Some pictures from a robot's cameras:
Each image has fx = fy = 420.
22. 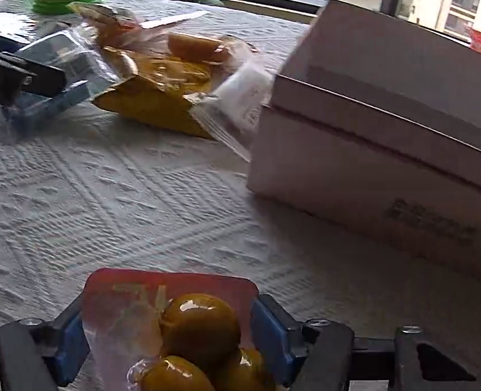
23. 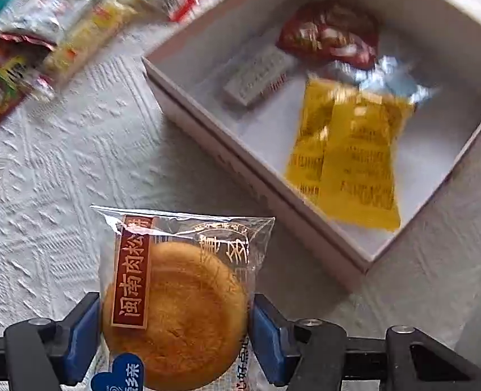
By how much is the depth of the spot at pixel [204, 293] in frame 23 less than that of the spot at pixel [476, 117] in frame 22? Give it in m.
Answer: 0.220 meters
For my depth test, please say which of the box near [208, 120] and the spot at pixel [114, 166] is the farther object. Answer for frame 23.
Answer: The spot at pixel [114, 166]
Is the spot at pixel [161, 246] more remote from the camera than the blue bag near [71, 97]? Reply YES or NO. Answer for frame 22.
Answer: NO
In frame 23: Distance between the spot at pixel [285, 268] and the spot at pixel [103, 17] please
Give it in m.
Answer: 0.281 meters
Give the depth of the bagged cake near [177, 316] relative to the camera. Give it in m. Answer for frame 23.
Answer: 0.114 meters
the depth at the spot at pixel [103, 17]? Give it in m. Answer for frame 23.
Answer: 0.362 meters
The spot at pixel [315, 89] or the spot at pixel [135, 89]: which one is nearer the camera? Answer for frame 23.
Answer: The spot at pixel [315, 89]
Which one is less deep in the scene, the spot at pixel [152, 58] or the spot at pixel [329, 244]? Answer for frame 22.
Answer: The spot at pixel [329, 244]
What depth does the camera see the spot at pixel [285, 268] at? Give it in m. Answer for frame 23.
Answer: 0.278 meters
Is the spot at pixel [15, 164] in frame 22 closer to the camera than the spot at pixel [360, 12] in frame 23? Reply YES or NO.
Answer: YES
